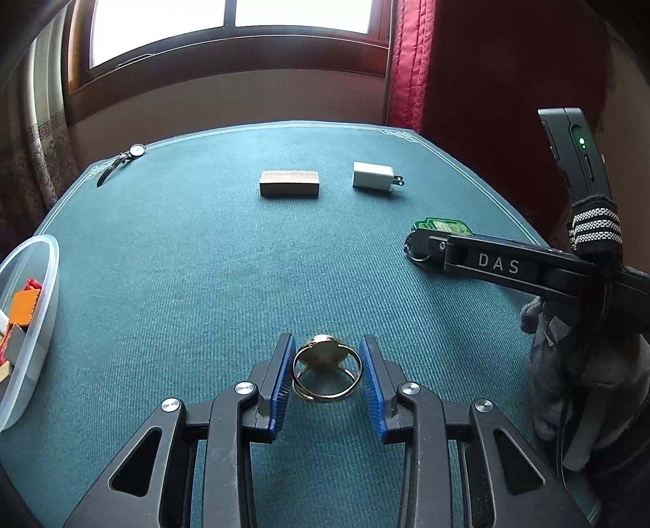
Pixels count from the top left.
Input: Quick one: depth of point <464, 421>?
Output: It's roughly 6.2 centimetres from the lens.
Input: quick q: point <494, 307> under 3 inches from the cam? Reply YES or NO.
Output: NO.
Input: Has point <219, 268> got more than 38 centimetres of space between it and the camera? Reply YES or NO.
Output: NO.
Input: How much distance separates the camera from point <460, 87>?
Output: 41.9 centimetres.
